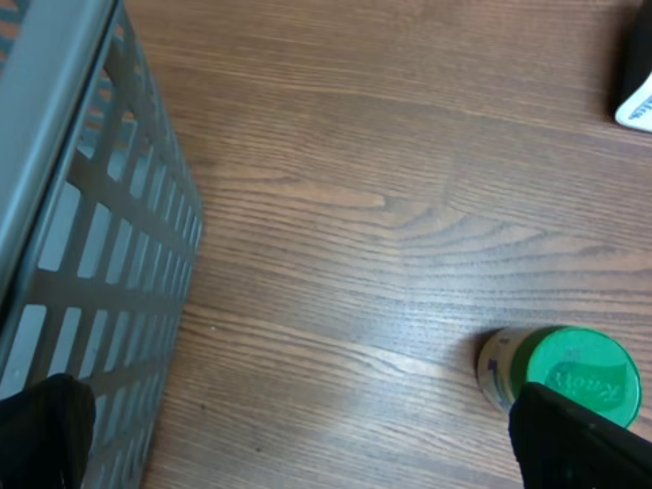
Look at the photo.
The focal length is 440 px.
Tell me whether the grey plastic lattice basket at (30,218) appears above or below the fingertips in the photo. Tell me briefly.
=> In the photo, the grey plastic lattice basket at (30,218) is above the fingertips.
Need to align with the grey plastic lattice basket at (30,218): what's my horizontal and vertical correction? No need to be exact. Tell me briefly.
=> 2 in left and 2 in up, then it's aligned.
